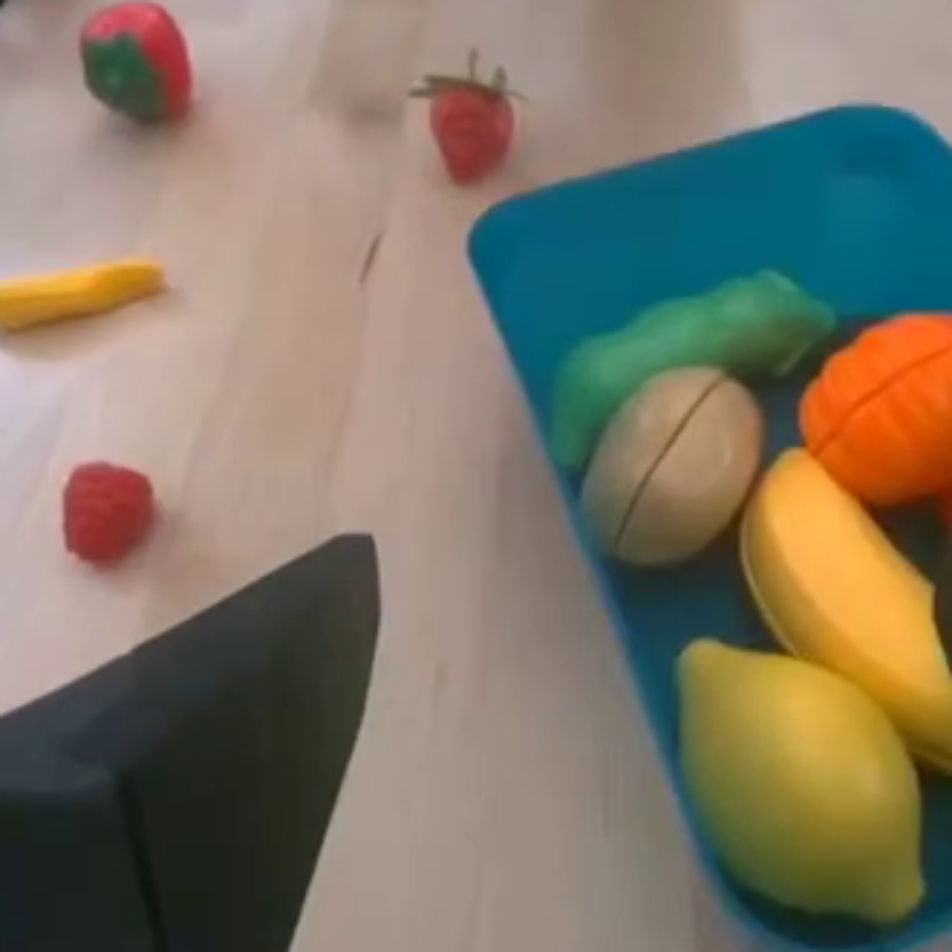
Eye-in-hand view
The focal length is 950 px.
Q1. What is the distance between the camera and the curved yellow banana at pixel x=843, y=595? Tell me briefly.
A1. 20.8 cm, roughly.

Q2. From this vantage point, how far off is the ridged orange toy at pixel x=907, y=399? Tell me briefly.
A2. About 22.3 cm.

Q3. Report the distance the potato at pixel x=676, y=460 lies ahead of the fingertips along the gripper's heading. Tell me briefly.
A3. Still 11.3 cm.

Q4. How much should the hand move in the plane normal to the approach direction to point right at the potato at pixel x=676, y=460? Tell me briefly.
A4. You'd move 1.2 cm right and 2.8 cm down.

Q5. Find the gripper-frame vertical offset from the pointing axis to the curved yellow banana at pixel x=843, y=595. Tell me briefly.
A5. Shift 5.0 cm down.

